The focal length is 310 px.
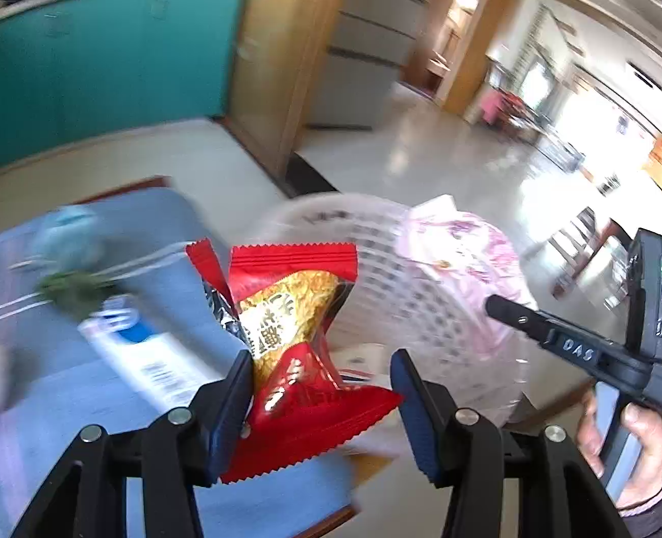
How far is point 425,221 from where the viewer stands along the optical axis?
24.7 centimetres

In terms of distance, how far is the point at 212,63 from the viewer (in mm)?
1183

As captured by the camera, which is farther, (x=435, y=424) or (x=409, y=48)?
(x=409, y=48)

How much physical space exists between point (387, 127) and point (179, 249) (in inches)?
87.87

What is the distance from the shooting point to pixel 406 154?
6.140 feet

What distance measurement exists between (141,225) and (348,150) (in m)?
1.508

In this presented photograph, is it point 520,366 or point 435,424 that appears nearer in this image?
point 435,424

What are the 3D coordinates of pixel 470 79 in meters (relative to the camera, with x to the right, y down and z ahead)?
(1.808, -2.440, 3.201)

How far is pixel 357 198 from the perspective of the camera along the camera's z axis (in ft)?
1.158

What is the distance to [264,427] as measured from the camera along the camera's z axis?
0.085 m

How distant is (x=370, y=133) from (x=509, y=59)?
3.300 m

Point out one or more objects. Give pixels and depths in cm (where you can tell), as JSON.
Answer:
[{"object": "green scrap", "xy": [74, 287], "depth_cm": 19.4}, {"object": "pink wrapper", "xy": [462, 251], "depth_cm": 23.3}, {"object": "blue-clothed table", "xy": [54, 425]}, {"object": "basket", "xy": [386, 277]}, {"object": "light blue mask", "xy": [69, 236], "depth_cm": 20.0}]

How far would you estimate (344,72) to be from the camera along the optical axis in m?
1.476

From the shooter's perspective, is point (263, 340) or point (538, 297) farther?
point (538, 297)

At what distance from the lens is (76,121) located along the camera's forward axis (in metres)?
0.935

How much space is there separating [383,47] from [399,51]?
0.474 ft

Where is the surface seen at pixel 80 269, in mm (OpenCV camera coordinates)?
(-233, -2, 224)

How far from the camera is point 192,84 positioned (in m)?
1.214
